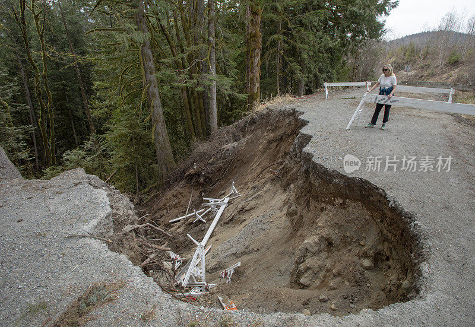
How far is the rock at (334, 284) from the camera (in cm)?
379.1
